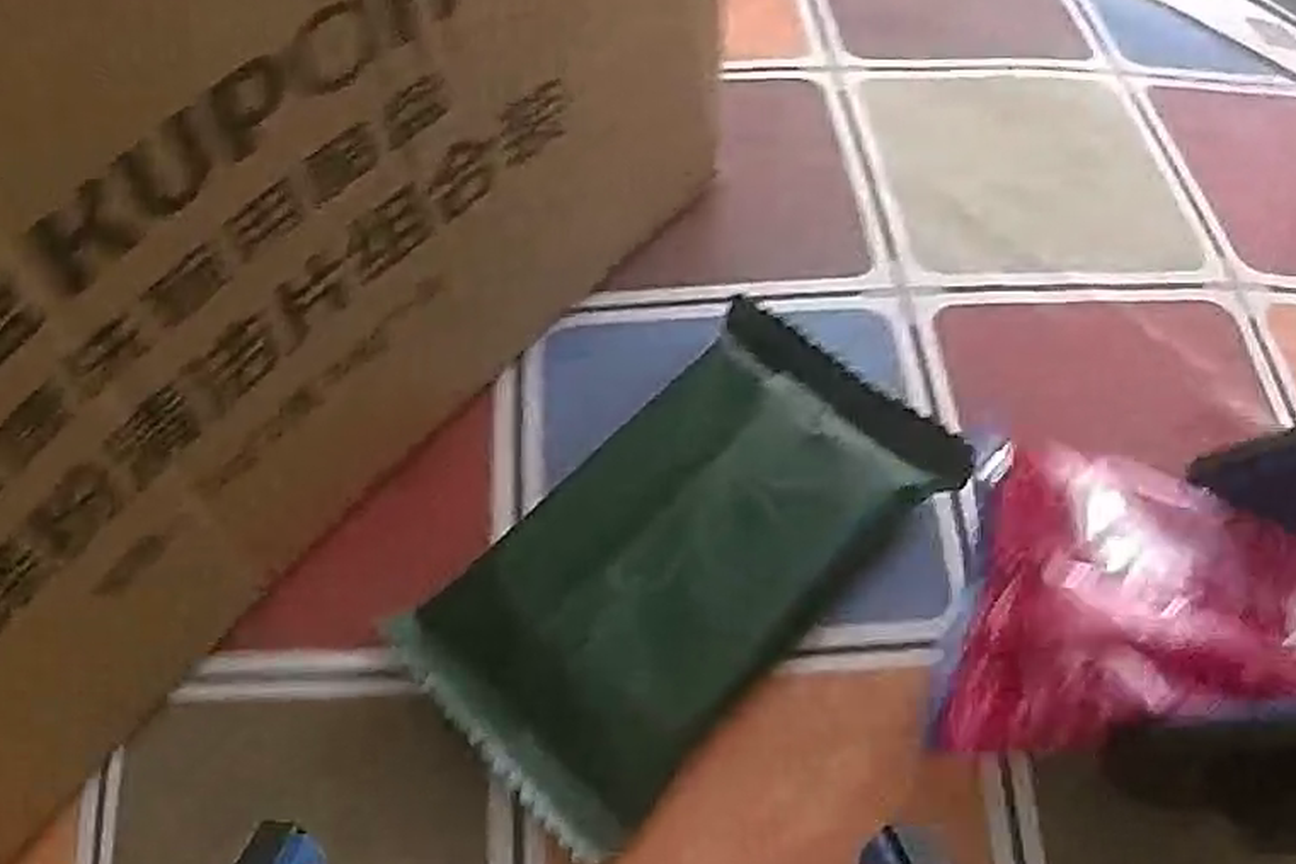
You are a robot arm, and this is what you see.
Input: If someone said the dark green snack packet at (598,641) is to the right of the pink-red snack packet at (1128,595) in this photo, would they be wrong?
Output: yes
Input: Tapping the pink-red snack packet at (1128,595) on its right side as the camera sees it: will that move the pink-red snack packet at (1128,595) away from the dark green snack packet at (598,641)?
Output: no
